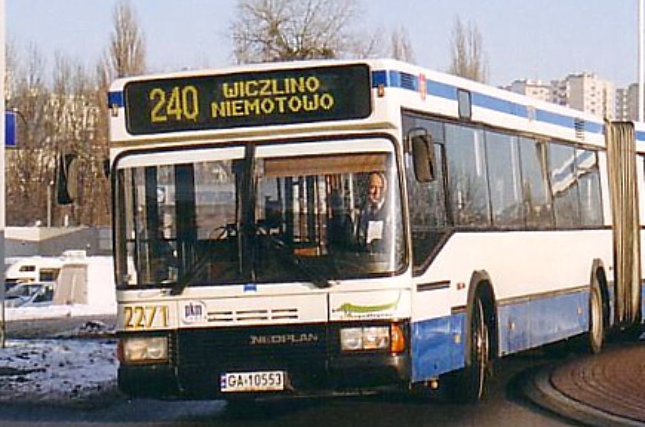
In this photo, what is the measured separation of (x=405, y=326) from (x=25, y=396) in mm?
5974

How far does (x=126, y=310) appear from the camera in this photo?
1297cm

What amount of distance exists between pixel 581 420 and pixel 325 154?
3407mm

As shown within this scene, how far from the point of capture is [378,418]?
1392cm

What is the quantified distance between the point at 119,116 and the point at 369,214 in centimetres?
251

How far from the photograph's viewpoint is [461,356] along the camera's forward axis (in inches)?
554

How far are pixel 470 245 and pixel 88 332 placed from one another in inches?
551

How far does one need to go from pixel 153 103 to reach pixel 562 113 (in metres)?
7.12

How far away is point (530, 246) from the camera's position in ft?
54.5

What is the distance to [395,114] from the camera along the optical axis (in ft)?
42.4

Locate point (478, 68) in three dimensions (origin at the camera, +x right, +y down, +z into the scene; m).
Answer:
(7.22, -6.71, 68.87)

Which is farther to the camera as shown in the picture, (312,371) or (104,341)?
(104,341)

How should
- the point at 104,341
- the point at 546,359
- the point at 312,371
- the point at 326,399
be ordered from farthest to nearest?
the point at 104,341 → the point at 546,359 → the point at 326,399 → the point at 312,371

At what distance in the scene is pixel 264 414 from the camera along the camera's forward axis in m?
14.4

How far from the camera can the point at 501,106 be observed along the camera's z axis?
1637cm

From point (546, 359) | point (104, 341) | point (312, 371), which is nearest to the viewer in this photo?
point (312, 371)

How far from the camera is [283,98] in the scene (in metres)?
13.0

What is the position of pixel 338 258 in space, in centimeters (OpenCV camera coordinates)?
(14, 38, 1257)

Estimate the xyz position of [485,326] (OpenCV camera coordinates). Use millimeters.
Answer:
(1648, 1147, 14984)

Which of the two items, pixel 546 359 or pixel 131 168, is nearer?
pixel 131 168

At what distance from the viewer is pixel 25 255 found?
220 ft

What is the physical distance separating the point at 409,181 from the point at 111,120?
2740 mm
